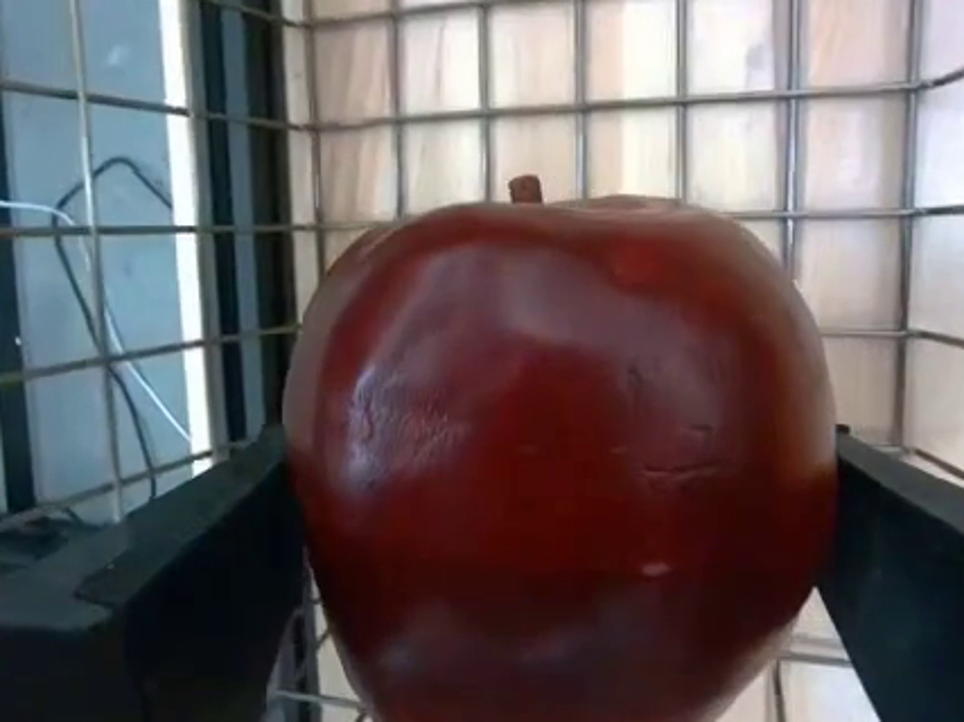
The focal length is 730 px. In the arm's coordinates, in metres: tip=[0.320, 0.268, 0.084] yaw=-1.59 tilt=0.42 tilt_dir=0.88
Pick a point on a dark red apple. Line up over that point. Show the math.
Dark red apple: pixel (565, 461)
Spot straight below the gripper: (557, 459)
Gap right in the image ≈ 0.009 m
Gap up in the image ≈ 0.009 m
Image right, in the arm's axes = (cos(yaw), sin(yaw)) = (cos(-1.59), sin(-1.59)) = (-0.019, -1.000)
Image up, in the arm's axes = (-sin(yaw), cos(yaw)) = (1.000, -0.019)
Move = gap right × image right + gap up × image up = 0.009 × (-0.019, -1.000) + 0.009 × (1.000, -0.019) = (0.009, -0.009) m
Target = tip + move = (0.320, 0.268) + (0.009, -0.009) = (0.329, 0.259) m
Length of the move = √(0.009² + (-0.009)²) = 0.013 m
Lined up before moving (within 0.02 m)? 0.013 < 0.02, so yes
